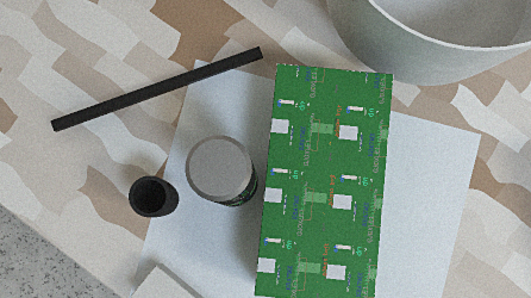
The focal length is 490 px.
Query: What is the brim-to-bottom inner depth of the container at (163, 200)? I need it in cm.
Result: 5.1 cm
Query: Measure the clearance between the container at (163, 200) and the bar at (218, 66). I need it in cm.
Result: 8.7 cm
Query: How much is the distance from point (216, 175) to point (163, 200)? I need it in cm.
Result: 15.0 cm
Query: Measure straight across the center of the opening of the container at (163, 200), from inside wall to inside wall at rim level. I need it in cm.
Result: 3.2 cm
